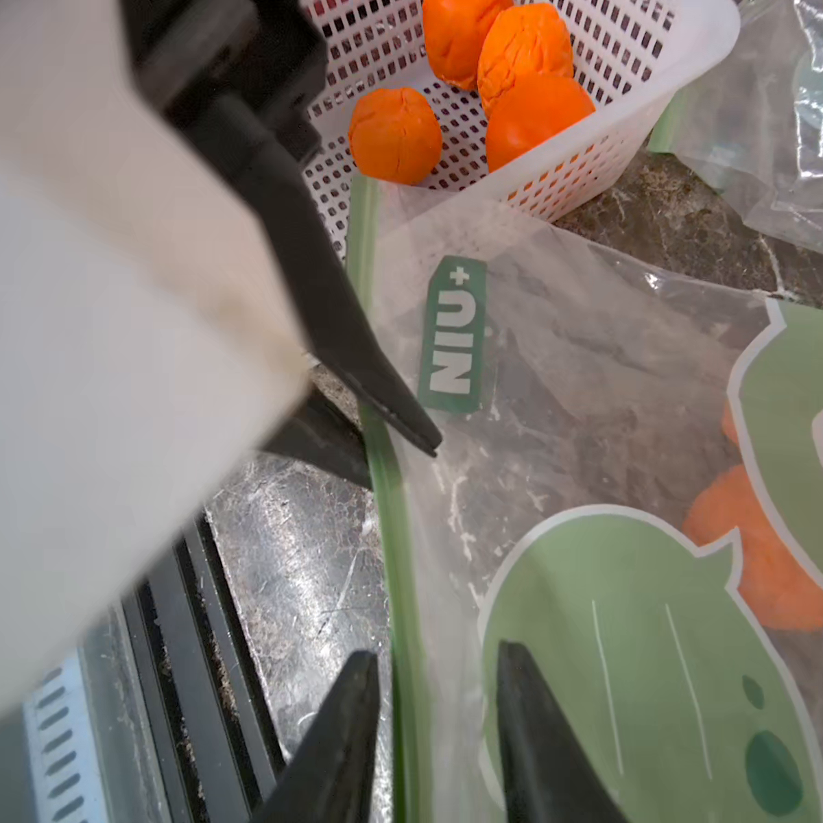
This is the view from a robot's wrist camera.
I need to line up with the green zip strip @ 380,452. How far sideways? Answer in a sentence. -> Seen from the wrist camera, the green zip strip @ 380,452 is offset from the fingertips by 17 millimetres left.
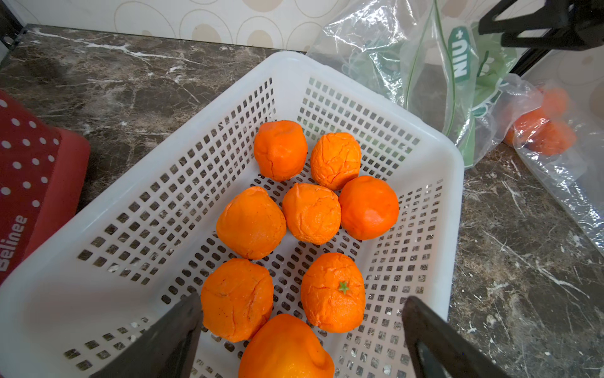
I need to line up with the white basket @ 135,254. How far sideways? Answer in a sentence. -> Seen from the wrist camera, the white basket @ 135,254 is offset from the fingertips by 146 millimetres left.
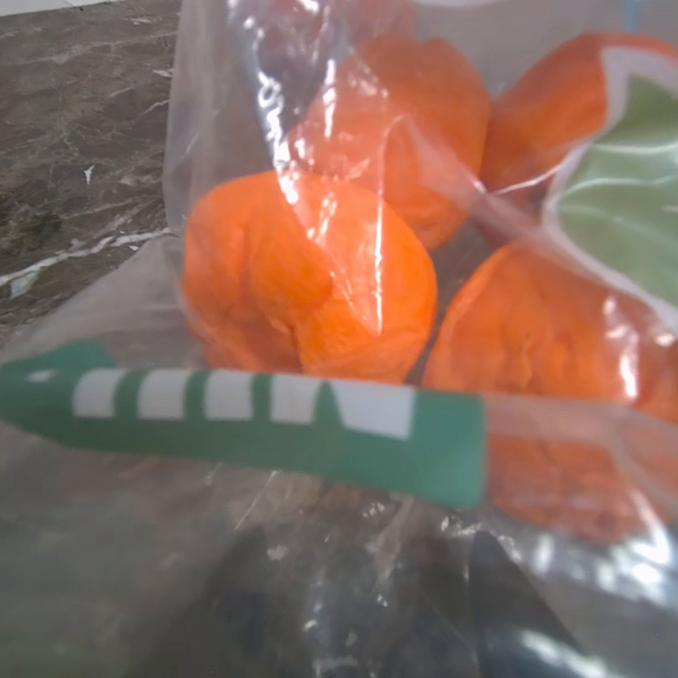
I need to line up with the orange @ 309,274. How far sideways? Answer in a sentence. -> Seen from the wrist camera, the orange @ 309,274 is offset from the fingertips by 10 millimetres left.
